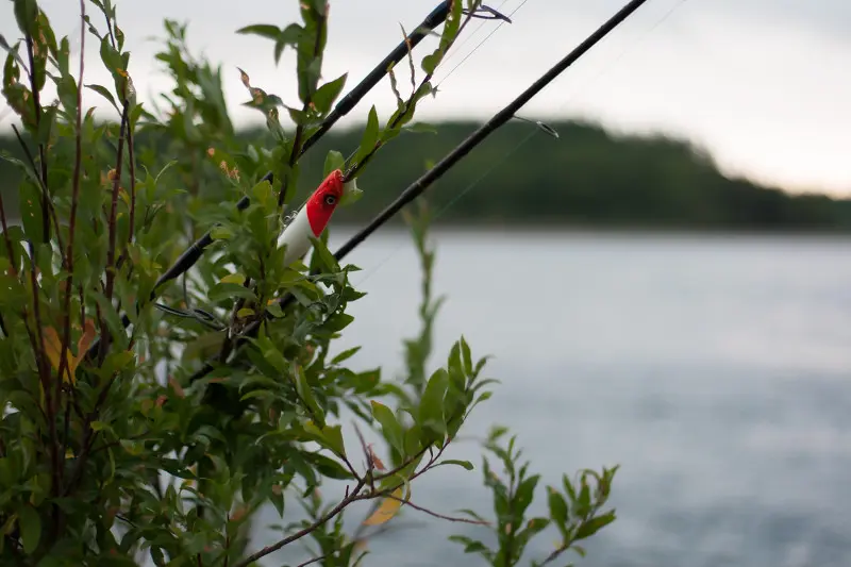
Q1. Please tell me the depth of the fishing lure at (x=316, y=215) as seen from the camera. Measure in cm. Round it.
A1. Roughly 97 centimetres from the viewpoint.

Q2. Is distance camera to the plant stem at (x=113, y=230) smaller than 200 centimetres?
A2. yes

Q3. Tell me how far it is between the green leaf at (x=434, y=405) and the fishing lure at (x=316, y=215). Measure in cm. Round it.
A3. My estimate is 16 centimetres.

